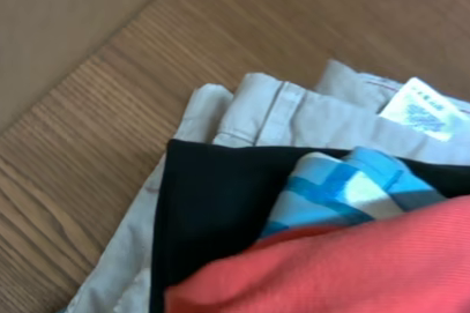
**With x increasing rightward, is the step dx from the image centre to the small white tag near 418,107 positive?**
Yes

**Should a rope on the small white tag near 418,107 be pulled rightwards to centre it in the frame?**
No

